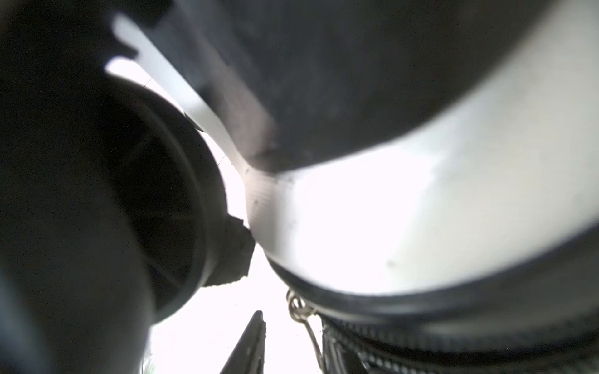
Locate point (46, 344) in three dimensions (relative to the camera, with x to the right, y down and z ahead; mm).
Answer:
(-41, 22, 35)

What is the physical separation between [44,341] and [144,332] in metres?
0.023

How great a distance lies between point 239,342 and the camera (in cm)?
7.3

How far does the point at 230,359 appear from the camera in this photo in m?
0.067

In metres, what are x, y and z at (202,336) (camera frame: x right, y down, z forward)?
(-0.122, 0.178, 0.298)

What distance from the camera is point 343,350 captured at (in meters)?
0.068

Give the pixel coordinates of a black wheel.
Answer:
(168,207)

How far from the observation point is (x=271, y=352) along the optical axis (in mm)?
207

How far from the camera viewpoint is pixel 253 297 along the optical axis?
27.0 centimetres

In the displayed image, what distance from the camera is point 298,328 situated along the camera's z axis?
0.202 metres

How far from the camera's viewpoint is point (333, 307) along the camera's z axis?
0.061 meters

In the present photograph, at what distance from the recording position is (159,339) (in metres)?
0.380
